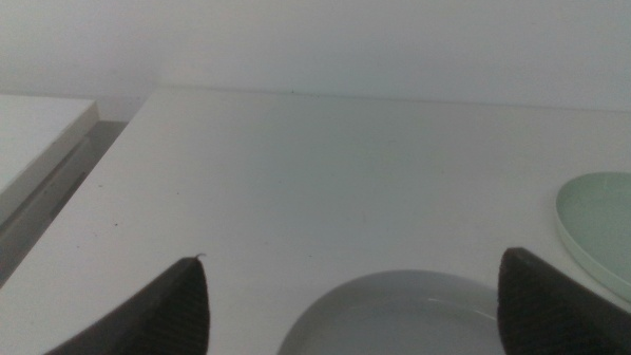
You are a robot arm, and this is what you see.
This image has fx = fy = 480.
Which way is the mint green bowl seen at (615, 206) from the gripper, left or right?
Answer:
Right.
If I'm looking through this camera, how far away is the mint green bowl (inches)?
Answer:
17.7 in.
